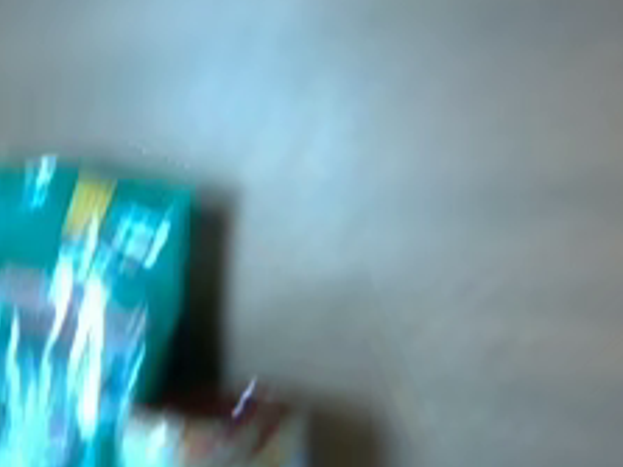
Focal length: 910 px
Q: depth of the point at (314,342)
A) 6.9 in
B) 13.7 in
C) 27.1 in
A: B
Q: Along the viewing direction, how far away is the point at (361,152)?
A) 13.1 in
B) 27.1 in
C) 115.3 in
D) 55.8 in
A: A
Q: In this picture, how far from the camera is the point at (557,118)?
A) 11.7 in
B) 24.8 in
C) 52.6 in
D) 5.5 in
A: A
Q: Measure how much further back the point at (6,306) is relative to the point at (546,74).
A) 3.4 in
B) 2.2 in
A: A
Q: Is the point at (426,60) less than 20 in away from where the picture was taken?
A) Yes
B) No
A: A
